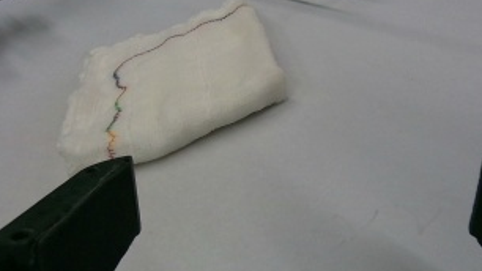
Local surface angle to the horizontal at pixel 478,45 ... 0 deg
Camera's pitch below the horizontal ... 44 deg
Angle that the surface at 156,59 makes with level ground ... 5 deg
